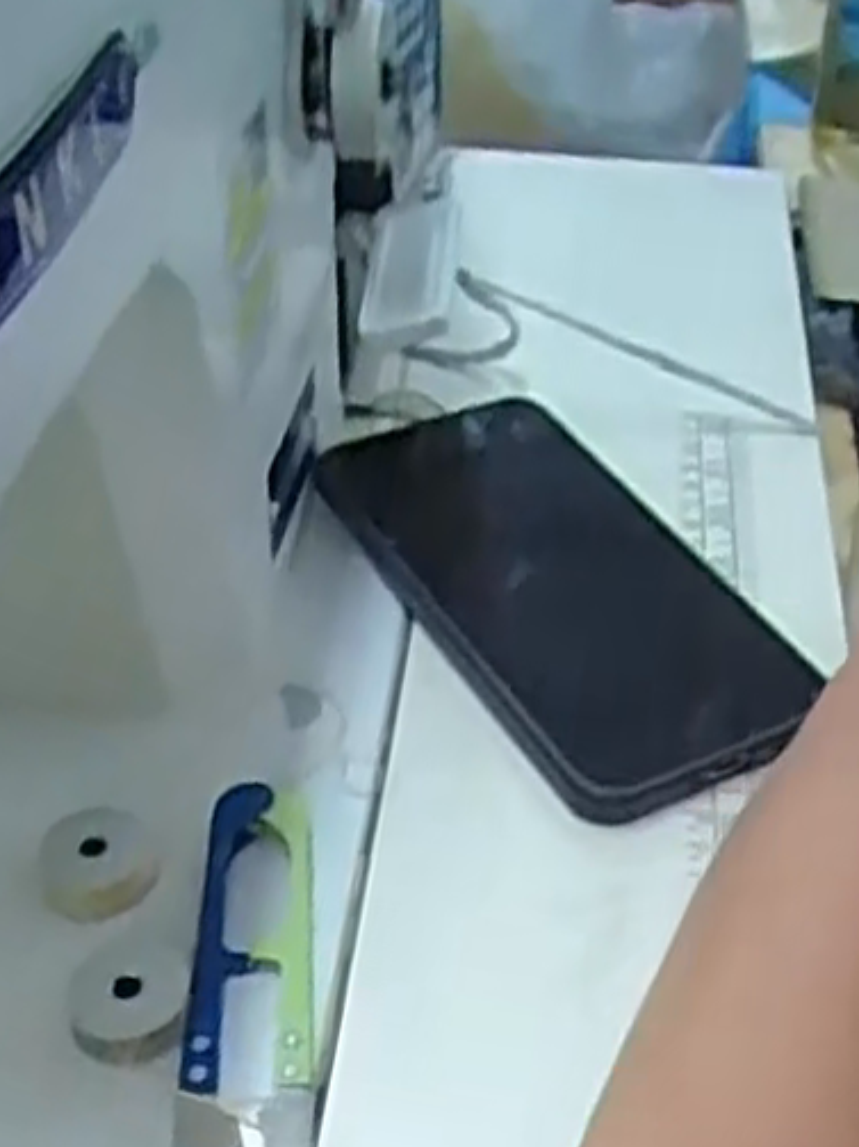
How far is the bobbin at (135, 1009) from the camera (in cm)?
32.6
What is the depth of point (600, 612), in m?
0.433
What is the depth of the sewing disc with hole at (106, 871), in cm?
35.3
